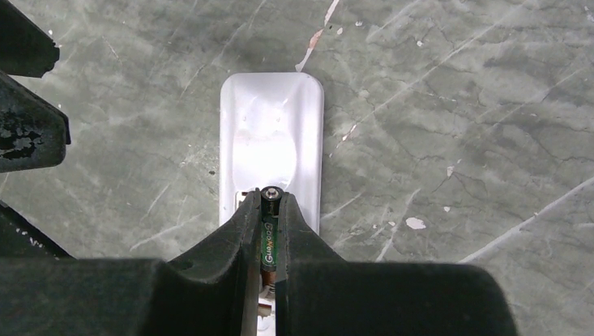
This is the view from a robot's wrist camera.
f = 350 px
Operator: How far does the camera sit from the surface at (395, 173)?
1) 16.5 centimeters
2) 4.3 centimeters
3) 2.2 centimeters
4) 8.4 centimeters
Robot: 1
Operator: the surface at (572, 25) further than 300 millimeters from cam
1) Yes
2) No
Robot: 2
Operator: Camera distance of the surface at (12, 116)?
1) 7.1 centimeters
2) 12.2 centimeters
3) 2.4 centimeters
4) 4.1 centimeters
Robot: 1
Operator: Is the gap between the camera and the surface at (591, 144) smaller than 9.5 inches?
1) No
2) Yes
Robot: 2
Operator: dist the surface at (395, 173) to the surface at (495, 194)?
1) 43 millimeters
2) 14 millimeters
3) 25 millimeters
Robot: 1
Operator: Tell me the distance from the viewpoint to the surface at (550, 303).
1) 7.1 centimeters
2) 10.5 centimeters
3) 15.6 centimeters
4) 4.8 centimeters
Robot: 3
